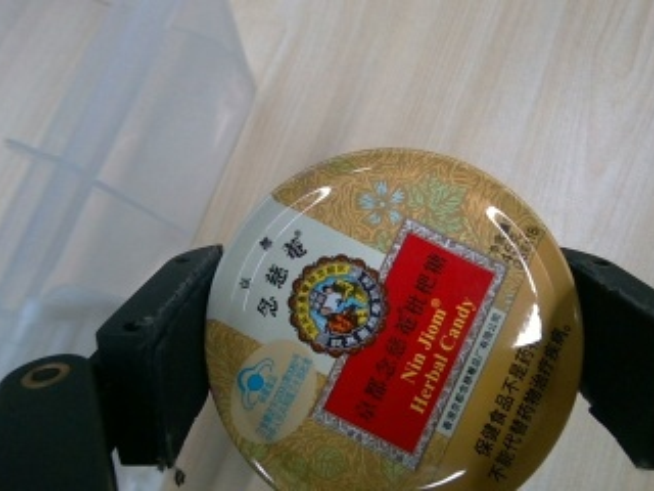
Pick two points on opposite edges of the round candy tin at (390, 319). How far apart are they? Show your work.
Real size: about 6.7 cm
Opposite edges: (209, 319), (579, 319)
Apparent size = 579 - 209 = 370 px
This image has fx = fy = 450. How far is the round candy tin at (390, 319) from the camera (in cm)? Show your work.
Distance from the camera = focal length * real size / apparent size = 450 * 6.7 / 370 = 8.1 cm
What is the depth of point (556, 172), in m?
0.20
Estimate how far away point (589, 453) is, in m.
0.19
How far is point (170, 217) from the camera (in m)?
0.20
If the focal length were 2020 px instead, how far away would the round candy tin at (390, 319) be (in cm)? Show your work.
Distance from the camera = focal length * real size / apparent size = 2020 * 6.7 / 370 = 36.6 cm
